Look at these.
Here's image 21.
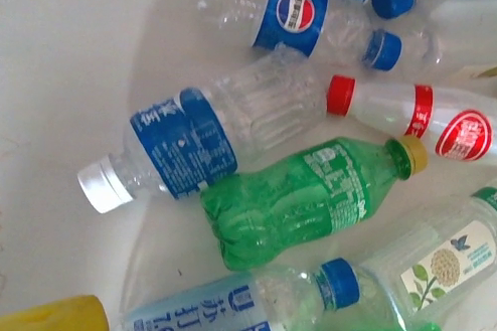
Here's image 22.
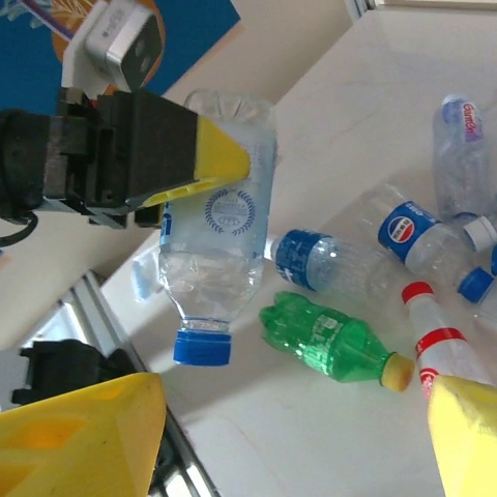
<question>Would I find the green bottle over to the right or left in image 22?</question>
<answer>right</answer>
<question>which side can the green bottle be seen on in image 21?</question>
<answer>right</answer>
